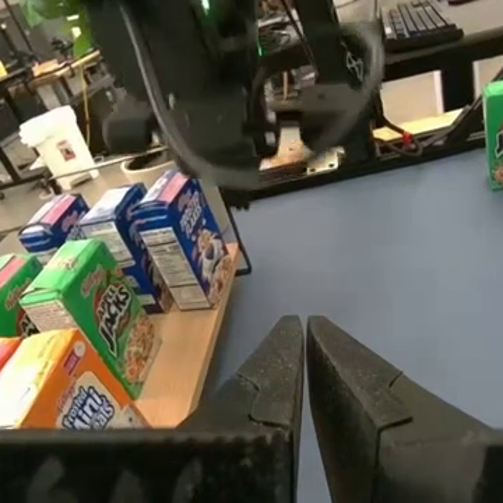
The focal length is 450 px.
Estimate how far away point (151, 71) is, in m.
0.240
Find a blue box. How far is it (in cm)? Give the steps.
Position in the image: (192, 257)
Opposite edges: (157, 181), (213, 306)
Size in the image = sqrt((213 - 157)^2 + (306 - 181)^2) = 137 px
Actual size: about 13.2 cm
Depth = focal length * actual size / size in the image = 450 * 13.2 / 137 = 43.4 cm
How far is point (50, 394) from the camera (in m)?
0.244
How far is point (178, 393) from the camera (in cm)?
37.5
